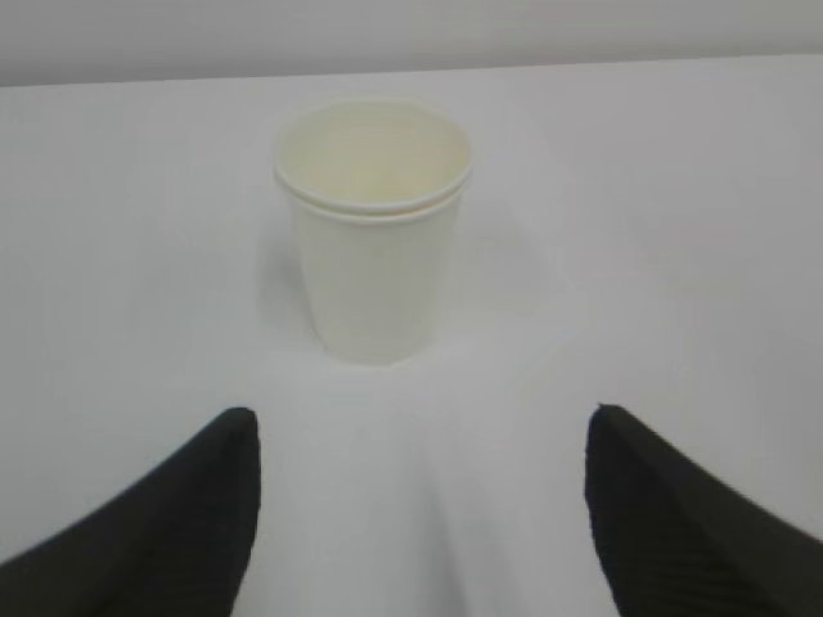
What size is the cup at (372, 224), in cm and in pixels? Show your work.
Physical size ≈ 10.6 cm
Edge pixels: (372, 99), (372, 363)
Size in the image = 363 - 99 = 264 px
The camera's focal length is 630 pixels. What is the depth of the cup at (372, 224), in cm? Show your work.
Depth = focal length × physical size / size in the image = 630 × 10.6 / 264 = 25.3 cm
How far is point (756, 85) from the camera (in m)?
0.485
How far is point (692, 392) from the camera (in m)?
0.261
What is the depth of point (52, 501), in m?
0.213
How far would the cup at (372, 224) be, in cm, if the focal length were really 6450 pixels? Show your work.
Depth = focal length × physical size / size in the image = 6450 × 10.6 / 264 = 259.0 cm
